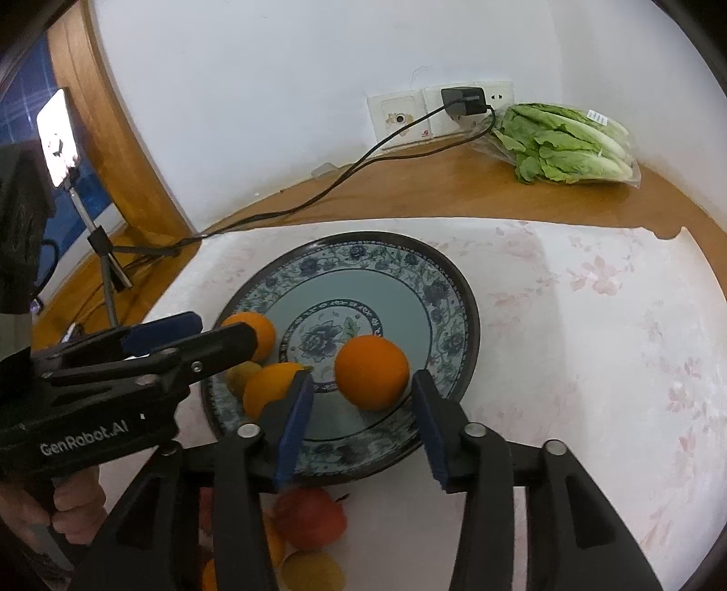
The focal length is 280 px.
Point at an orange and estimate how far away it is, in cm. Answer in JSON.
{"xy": [372, 368], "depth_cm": 11.5}
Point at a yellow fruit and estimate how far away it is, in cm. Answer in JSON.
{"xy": [268, 384], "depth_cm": 12.7}
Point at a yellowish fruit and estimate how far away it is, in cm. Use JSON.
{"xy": [236, 376], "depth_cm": 14.1}
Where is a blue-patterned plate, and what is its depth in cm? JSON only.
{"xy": [339, 288], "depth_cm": 19.6}
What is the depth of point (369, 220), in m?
0.26
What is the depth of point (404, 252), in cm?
19.1
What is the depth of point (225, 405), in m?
0.14
